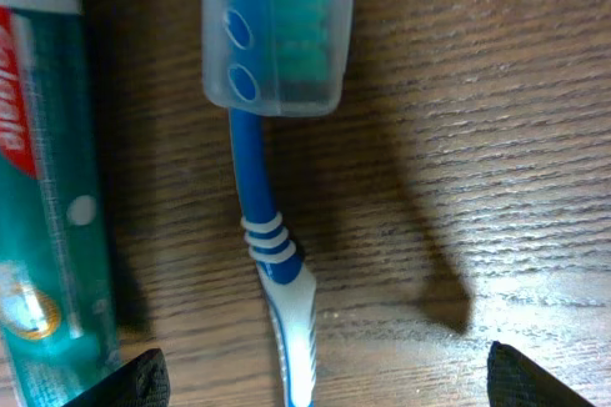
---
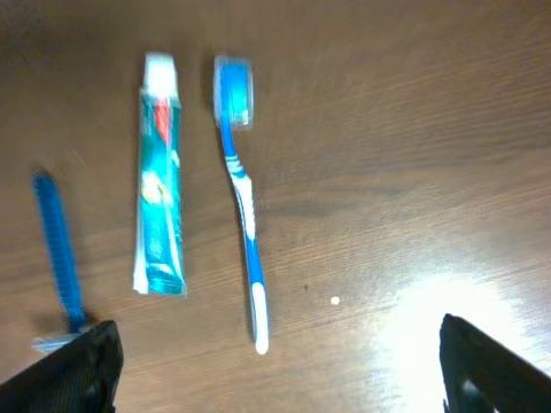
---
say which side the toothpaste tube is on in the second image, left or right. left
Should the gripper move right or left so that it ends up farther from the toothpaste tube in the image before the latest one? right
